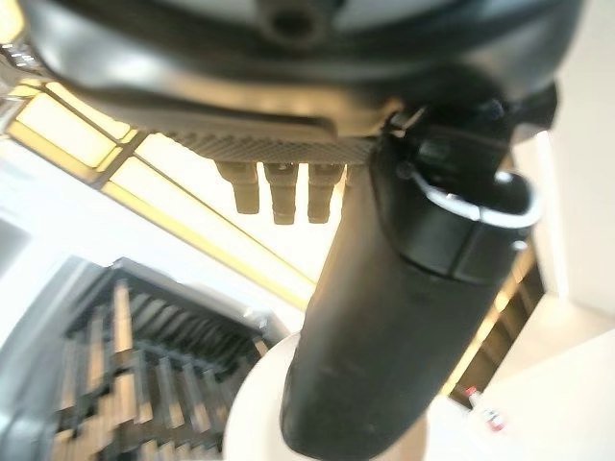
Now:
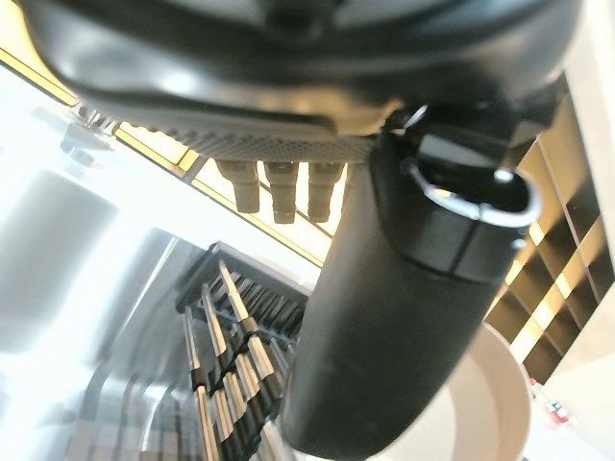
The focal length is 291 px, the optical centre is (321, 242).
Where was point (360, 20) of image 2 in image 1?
on the gripper
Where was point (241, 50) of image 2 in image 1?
on the gripper
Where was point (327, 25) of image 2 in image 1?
on the gripper
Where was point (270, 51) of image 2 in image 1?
on the gripper
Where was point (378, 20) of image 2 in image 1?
on the gripper
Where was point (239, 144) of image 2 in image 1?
on the gripper
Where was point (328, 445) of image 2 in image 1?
on the gripper
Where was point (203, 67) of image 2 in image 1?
on the gripper
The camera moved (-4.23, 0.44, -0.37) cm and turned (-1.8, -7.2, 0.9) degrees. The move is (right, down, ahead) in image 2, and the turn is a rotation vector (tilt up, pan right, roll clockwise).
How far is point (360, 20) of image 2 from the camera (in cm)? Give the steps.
In image 1: it moves with the camera, so can't triangulate
Estimated depth ≈ 4.0 cm
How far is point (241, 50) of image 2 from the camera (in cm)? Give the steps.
In image 1: it moves with the camera, so can't triangulate
Estimated depth ≈ 4.3 cm
